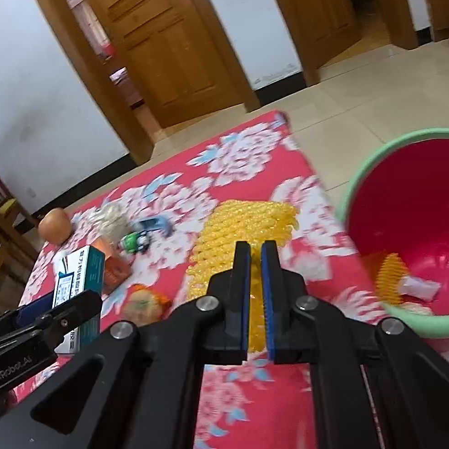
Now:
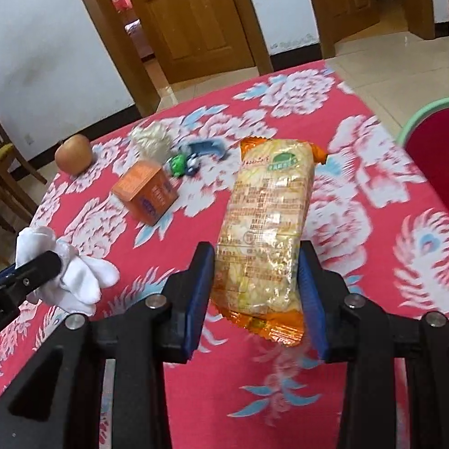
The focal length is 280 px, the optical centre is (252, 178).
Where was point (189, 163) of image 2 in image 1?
[139, 241]
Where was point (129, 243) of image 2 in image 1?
hidden
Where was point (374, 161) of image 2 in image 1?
[301, 233]
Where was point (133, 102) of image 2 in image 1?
[127, 151]
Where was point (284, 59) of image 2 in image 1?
[269, 92]
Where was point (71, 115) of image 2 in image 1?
[68, 168]
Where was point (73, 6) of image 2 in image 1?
[58, 61]
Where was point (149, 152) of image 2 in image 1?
[105, 233]
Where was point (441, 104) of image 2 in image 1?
[399, 142]
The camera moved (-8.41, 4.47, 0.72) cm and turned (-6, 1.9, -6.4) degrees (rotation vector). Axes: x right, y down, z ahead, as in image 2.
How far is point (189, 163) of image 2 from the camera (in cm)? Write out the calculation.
In image 1: (139, 241)
Lens distortion: too large to triangulate
Depth ≈ 31.5 cm
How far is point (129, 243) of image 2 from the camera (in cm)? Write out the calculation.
In image 1: hidden, so can't triangulate
Depth ≈ 26.8 cm
